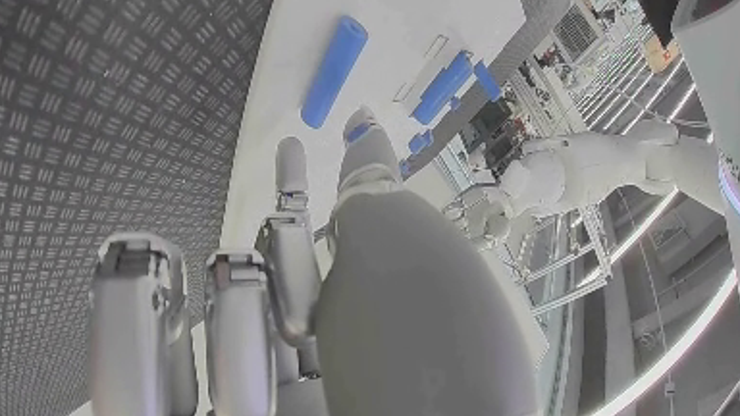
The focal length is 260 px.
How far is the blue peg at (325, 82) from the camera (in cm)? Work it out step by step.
Real size ≈ 4.8 cm
Opposite edges: (306, 122), (356, 22)
Size in the image = √((356 − 306)² + (122 − 22)²) = 112 px
Distance = focal length × real size / size in the image = 260 × 4.8 / 112 = 11.1 cm
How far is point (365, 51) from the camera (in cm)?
13.4
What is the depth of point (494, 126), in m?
1.683
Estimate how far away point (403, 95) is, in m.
0.202
